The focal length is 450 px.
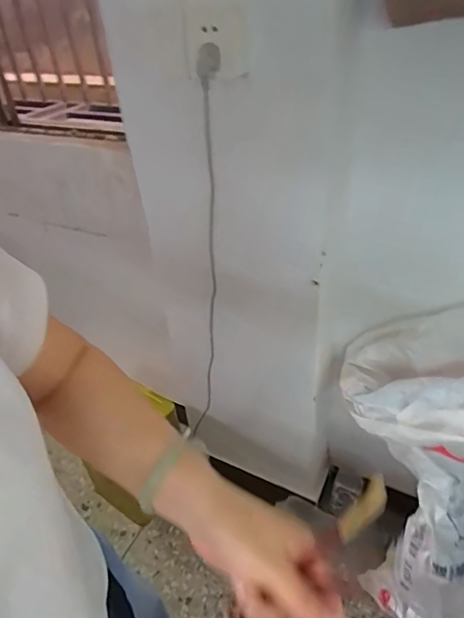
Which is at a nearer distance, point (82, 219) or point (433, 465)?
point (433, 465)

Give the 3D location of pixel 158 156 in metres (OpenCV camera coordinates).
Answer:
(-0.142, -0.294, 0.870)

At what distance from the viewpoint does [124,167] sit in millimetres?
1129

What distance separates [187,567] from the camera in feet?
4.286

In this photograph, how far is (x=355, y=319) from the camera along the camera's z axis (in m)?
1.054

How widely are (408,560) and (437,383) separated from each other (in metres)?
0.465

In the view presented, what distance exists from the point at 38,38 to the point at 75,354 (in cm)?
169.1

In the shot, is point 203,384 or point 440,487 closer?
point 440,487

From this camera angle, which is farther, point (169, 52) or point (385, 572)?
point (385, 572)

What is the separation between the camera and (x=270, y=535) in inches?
12.15

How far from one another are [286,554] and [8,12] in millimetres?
1967

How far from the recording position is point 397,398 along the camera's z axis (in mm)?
909

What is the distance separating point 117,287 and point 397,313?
0.793 m

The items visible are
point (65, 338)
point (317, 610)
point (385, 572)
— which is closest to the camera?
point (317, 610)

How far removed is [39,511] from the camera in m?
0.273

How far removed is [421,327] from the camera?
0.947 meters

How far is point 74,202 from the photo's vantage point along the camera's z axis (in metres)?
1.259

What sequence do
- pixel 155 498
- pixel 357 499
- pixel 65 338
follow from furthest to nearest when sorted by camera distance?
pixel 357 499
pixel 65 338
pixel 155 498

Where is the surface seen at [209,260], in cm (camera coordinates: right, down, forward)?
(-4.7, -10.3, 95.7)

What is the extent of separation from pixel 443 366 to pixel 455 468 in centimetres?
25.2

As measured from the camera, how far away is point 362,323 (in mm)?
1045

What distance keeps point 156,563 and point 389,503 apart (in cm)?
69.6

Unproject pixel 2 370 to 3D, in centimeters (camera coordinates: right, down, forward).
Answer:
(-14.4, 3.9, 28.4)
